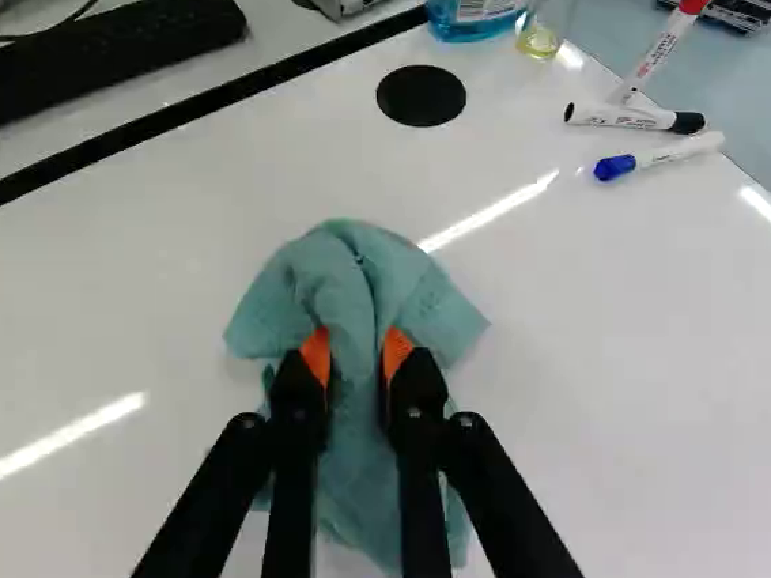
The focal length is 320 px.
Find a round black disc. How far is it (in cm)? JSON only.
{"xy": [420, 97], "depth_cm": 32.8}
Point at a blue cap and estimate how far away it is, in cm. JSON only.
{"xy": [611, 167], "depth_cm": 26.8}
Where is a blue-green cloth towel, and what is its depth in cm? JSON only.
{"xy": [351, 278], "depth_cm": 15.5}
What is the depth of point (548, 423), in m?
0.21
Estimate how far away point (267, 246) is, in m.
0.27
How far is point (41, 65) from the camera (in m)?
0.32
